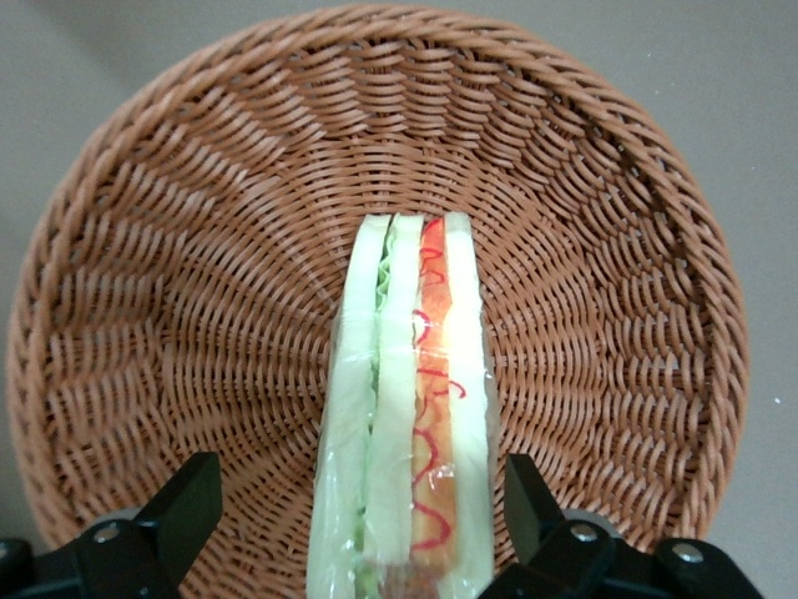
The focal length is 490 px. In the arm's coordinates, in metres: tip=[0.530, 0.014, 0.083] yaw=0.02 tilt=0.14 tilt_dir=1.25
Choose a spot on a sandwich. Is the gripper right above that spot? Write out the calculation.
Sandwich: at (412, 412)
Spot straight below the gripper: (366, 460)
Error right in the picture ≈ 0.014 m
Error up in the picture ≈ 0.021 m
Picture right, in the arm's axes = (cos(yaw), sin(yaw)) = (cos(0.02), sin(0.02)) = (1.000, 0.020)
Picture up, in the arm's axes = (-sin(yaw), cos(yaw)) = (-0.020, 1.000)
Move = error right × picture right + error up × picture up = 0.014 × (1.000, 0.020) + 0.021 × (-0.020, 1.000) = (0.014, 0.021) m
Goal = tip + move = (0.530, 0.014) + (0.014, 0.021) = (0.544, 0.035) m
Distance to move = √(0.014² + 0.021²) = 0.025 m
Lined up (within 0.02 m)? 0.025 ≥ 0.02, so no
